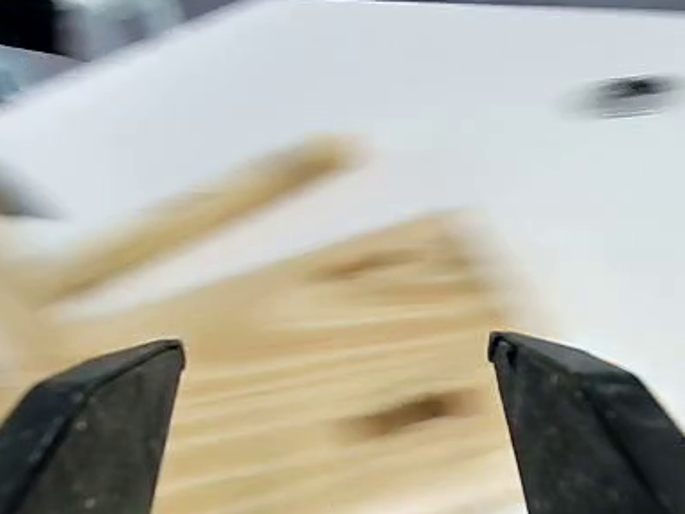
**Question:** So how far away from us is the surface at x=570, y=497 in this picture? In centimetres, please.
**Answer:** Around 7.0 centimetres.

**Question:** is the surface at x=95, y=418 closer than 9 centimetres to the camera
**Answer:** Yes.

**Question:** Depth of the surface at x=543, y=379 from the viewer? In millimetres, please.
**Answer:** Around 79 millimetres.

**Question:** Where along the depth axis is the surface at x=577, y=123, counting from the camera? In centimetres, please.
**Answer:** Around 33.1 centimetres.

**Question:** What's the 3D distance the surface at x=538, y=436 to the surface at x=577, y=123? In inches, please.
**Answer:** Around 11.6 inches.

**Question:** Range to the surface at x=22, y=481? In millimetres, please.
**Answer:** Around 57 millimetres.

